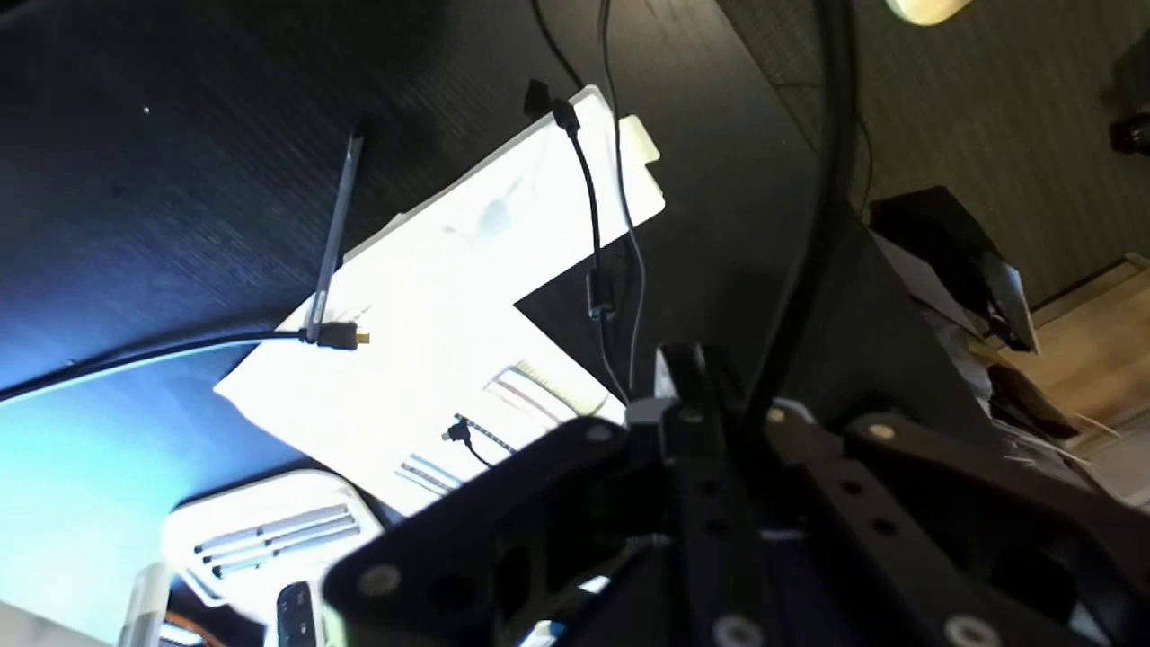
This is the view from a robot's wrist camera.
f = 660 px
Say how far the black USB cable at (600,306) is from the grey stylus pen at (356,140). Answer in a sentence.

Taking depth into account, the black USB cable at (600,306) and the grey stylus pen at (356,140) are 20.5 cm apart.

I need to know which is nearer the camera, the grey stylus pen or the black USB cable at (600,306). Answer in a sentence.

Between the black USB cable at (600,306) and the grey stylus pen, the nearer to the camera turns out to be the grey stylus pen.

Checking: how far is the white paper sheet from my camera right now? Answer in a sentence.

The scene depth at the white paper sheet is 47.9 cm.

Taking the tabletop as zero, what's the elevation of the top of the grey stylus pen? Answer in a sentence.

The top of the grey stylus pen is 2.0 cm above the tabletop.

